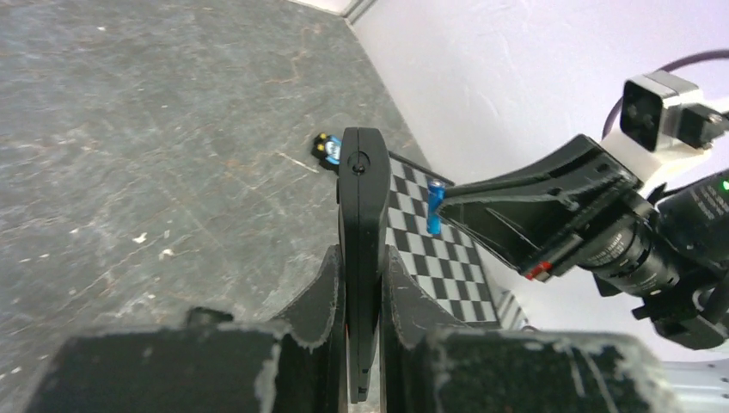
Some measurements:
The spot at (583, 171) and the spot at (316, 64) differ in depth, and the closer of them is the spot at (583, 171).
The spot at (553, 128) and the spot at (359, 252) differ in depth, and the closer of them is the spot at (359, 252).
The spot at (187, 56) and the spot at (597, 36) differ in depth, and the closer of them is the spot at (187, 56).
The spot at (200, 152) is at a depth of 15.9 inches.
